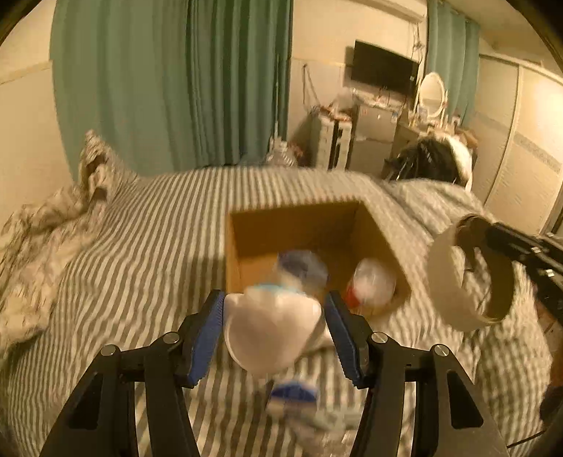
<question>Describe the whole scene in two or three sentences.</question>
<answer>An open brown box holding several items sits on striped bedding, with a few more objects lying in front of it. Black gripper parts reach in from the bottom and right edges, and a pale rounded object is by the lower gripper. Green curtains, a dark screen and a round mirror are visible in the background.</answer>
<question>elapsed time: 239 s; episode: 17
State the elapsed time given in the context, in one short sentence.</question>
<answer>The elapsed time is 239 s.</answer>
<question>Judging from the image, how far is the surface at column 294, row 171 from the cardboard box near column 301, row 222, in centimetres?</question>
<answer>31.0 centimeters</answer>
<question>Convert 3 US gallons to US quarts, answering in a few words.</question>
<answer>12 US quarts</answer>
<question>What's the distance from my viewpoint to the surface at column 294, row 171, in centimetres?</question>
<answer>62.6 centimeters</answer>
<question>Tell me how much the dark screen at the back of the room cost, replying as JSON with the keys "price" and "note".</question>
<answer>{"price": null, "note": "The photo can't show what the screen cost."}</answer>
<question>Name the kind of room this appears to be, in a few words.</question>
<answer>A bedroom</answer>
